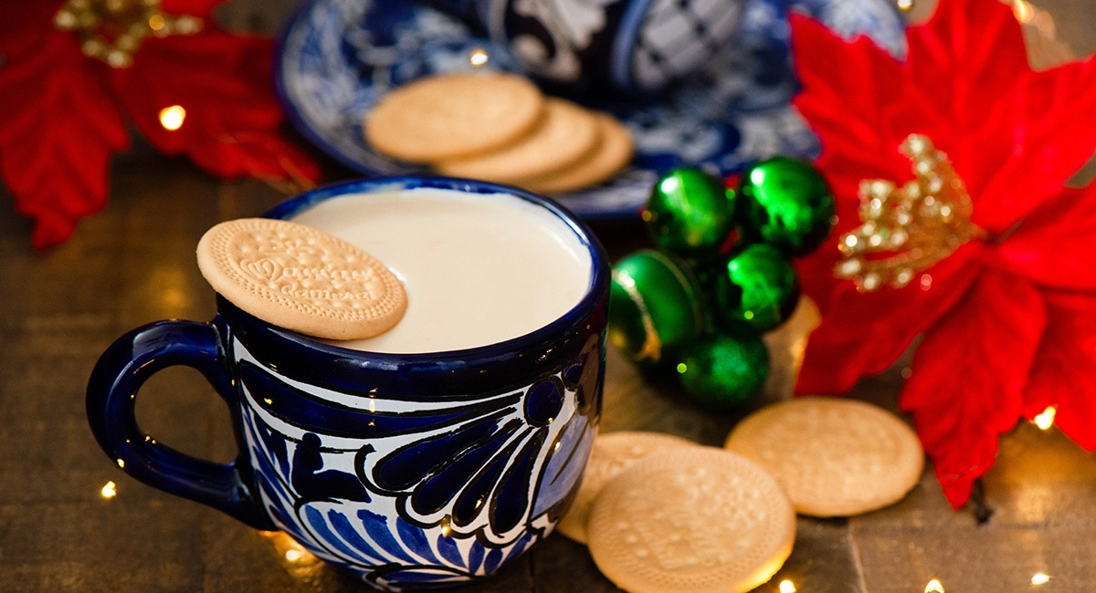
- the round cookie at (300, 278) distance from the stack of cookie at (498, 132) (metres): 0.20
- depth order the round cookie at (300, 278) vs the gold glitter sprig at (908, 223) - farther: gold glitter sprig
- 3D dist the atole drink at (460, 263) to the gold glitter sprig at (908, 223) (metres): 0.15
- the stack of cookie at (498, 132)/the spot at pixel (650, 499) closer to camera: spot at pixel (650, 499)
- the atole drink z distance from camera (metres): 0.45
